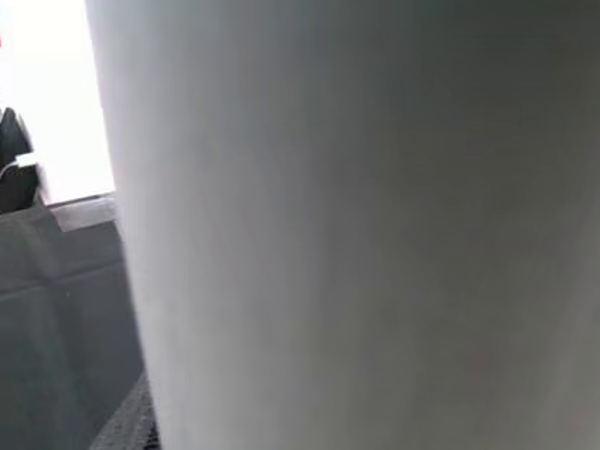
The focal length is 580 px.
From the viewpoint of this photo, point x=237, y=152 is 4cm away.
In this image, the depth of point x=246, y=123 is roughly 4cm.
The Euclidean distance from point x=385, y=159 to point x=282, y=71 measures 1cm.
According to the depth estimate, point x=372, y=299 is 5cm from the camera.
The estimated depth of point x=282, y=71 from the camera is 4cm.
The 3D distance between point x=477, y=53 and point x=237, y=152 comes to 2cm.
